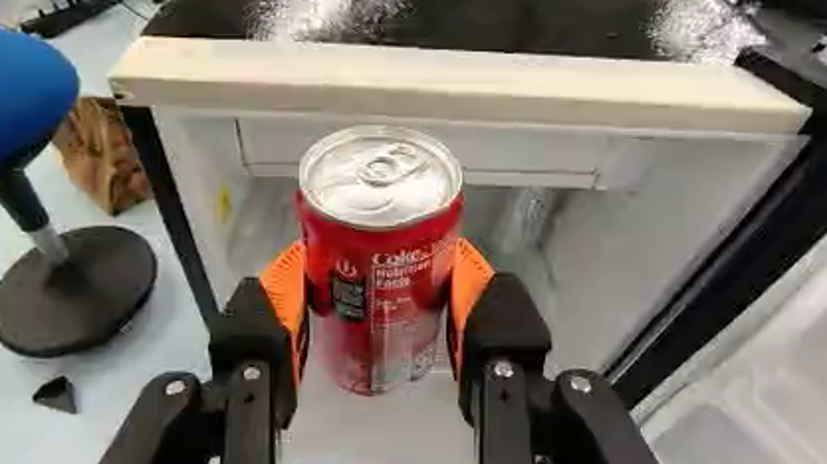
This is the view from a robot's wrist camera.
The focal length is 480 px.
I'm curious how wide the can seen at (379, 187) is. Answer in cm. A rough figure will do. Around 5 cm, I'd say.
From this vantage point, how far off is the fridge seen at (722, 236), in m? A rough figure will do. I'd say 0.36 m.
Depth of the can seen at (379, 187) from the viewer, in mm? Somewhere near 144 mm.
